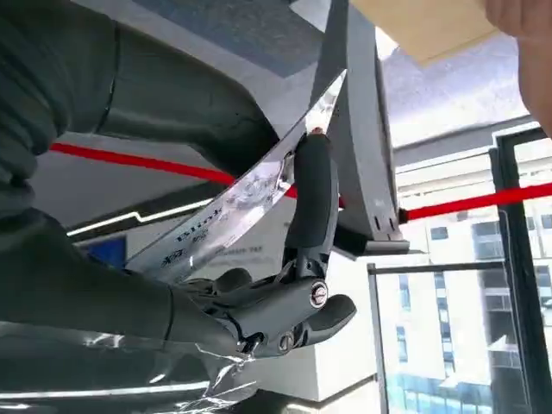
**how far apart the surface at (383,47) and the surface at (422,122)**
approx 121.7 centimeters

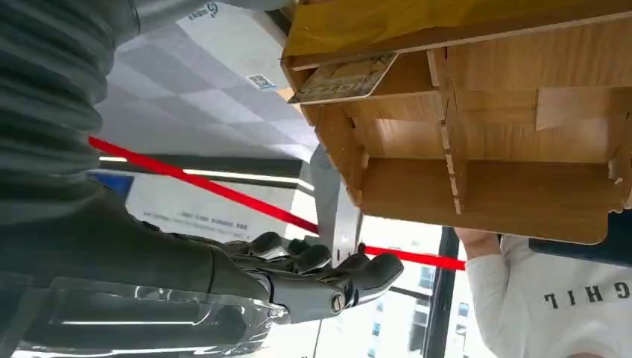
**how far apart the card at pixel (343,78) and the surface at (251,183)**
approx 376.8 centimeters

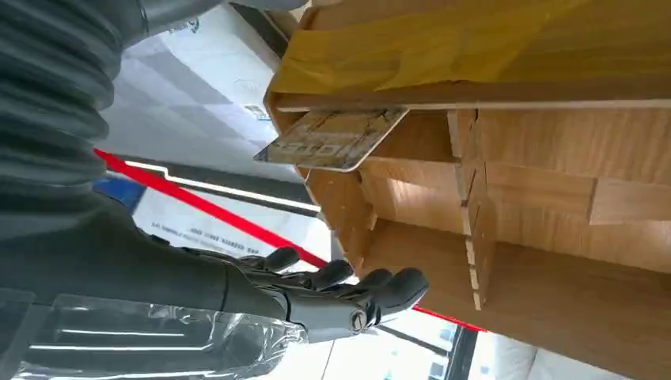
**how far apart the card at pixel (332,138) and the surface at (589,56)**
approx 9.2 centimeters

